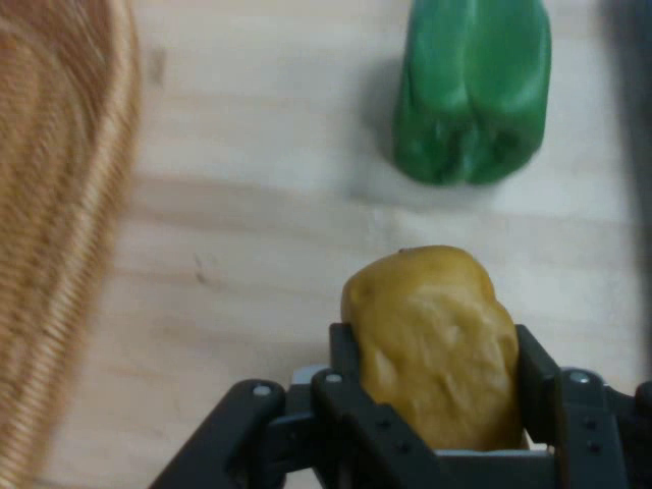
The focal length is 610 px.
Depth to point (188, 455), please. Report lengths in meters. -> ~0.109 m.
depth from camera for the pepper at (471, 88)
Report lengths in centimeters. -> ~24.2 cm.
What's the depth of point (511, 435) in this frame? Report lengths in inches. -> ~6.0 in.
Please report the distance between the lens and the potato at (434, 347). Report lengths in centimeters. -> ~15.8 cm.
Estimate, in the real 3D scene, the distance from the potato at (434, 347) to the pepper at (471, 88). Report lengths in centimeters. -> ~12.5 cm.
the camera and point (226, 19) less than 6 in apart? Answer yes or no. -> No.
